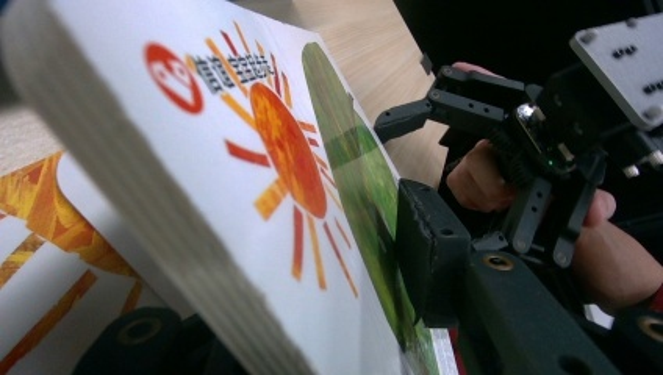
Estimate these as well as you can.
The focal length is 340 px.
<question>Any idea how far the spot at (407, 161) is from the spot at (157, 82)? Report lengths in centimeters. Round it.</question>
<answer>~26 cm</answer>
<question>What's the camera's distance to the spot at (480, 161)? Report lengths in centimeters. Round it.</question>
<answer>~24 cm</answer>
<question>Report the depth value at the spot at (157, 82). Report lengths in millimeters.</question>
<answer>~39 mm</answer>
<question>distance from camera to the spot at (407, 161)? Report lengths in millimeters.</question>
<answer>~288 mm</answer>
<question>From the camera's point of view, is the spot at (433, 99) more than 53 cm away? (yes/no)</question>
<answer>No</answer>
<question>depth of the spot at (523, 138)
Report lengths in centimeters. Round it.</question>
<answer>~20 cm</answer>
